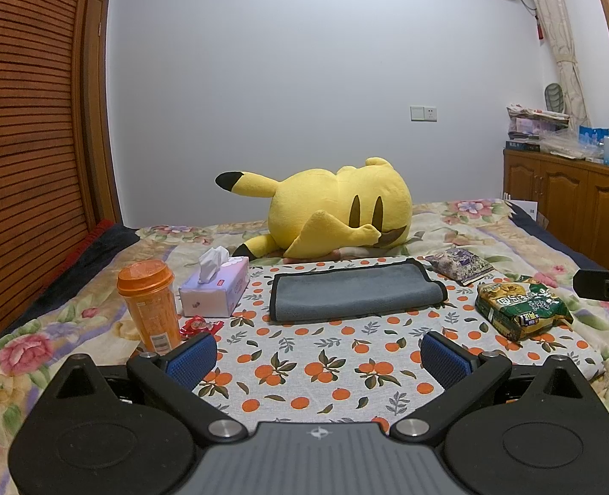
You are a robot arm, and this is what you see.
**What's the z-distance of pixel <243, 376> from the camera (inches)? Answer in JSON.**
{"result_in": 14.8}

**What's the z-distance of pixel <502, 81> from the camera (inches)? Answer in JSON.**
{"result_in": 62.7}

**What's the z-distance of pixel <376, 39> from the camera (inches)? Answer in JSON.**
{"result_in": 61.6}

**What's the z-distance of pixel <425, 222> from the camera (inches)? Answer in JSON.**
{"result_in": 40.3}

